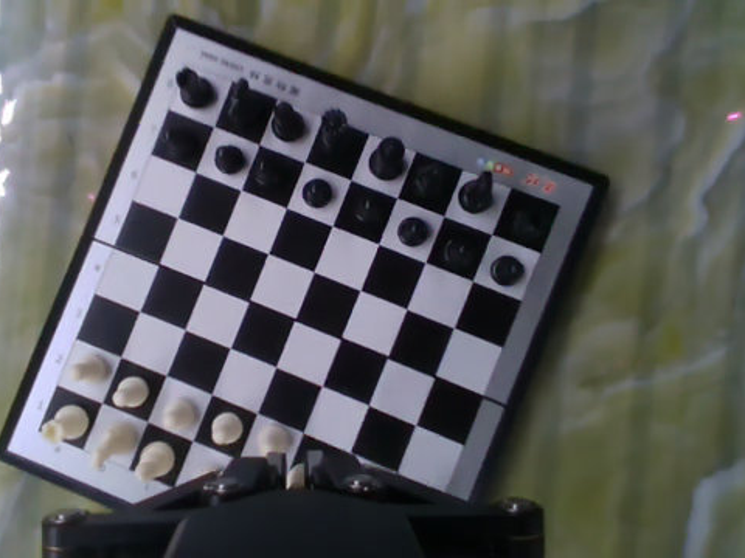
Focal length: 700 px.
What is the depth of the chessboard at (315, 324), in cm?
31.2
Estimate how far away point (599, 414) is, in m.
0.319
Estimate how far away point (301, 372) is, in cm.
31.0
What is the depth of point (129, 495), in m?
0.313
